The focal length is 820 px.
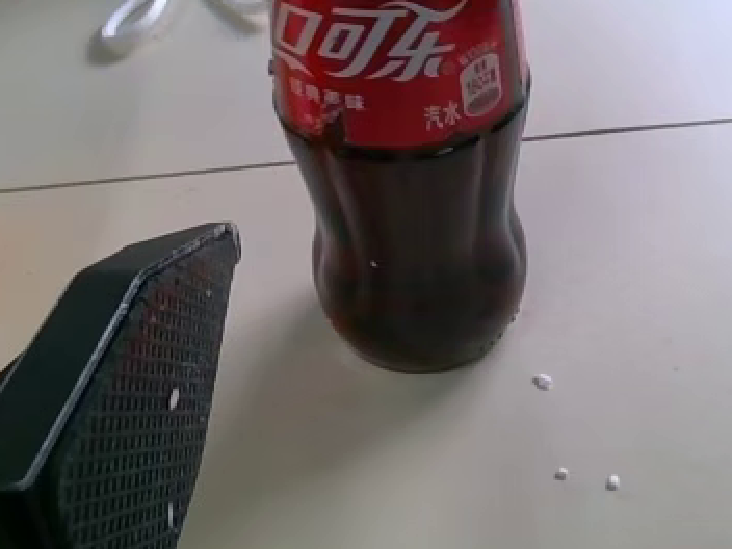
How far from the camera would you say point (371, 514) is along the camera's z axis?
187 mm

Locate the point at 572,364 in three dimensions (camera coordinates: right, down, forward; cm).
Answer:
(5.3, 2.3, 20.9)

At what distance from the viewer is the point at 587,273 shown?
0.753 feet

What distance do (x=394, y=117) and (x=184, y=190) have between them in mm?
134

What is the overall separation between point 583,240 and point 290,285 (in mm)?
86

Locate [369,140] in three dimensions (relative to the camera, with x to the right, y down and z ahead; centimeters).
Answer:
(0.1, -2.7, 16.5)

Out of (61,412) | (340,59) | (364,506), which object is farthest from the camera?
(364,506)

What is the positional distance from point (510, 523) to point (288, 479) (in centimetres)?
5.2

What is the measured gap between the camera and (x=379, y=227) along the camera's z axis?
18.4cm

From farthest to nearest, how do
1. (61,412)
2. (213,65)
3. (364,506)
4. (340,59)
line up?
1. (213,65)
2. (364,506)
3. (340,59)
4. (61,412)

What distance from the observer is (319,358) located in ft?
0.727

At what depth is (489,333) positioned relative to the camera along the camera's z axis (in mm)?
211

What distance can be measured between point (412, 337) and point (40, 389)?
0.147 meters

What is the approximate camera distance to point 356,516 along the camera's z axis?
0.615 feet

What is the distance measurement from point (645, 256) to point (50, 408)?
0.197 m

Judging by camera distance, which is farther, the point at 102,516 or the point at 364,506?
the point at 364,506

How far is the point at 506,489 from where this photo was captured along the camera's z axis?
0.188 meters

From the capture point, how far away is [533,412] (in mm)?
201

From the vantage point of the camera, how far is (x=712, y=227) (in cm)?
23.5

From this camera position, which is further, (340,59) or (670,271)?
(670,271)

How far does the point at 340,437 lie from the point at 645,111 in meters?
0.159

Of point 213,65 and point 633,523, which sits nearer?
point 633,523

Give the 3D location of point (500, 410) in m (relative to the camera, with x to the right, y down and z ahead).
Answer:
(0.033, 0.033, 0.203)
